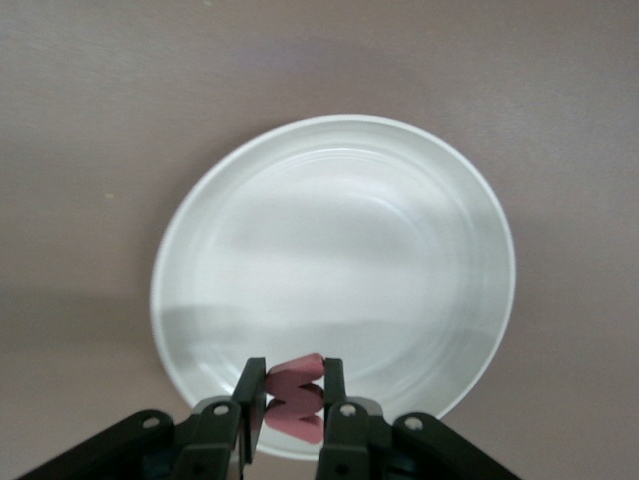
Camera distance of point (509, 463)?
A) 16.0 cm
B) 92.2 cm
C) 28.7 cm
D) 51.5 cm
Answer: C) 28.7 cm
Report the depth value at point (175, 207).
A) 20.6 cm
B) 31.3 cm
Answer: A) 20.6 cm
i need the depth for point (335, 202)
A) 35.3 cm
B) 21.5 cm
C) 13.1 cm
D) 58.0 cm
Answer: B) 21.5 cm
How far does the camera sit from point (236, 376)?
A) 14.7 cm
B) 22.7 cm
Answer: B) 22.7 cm
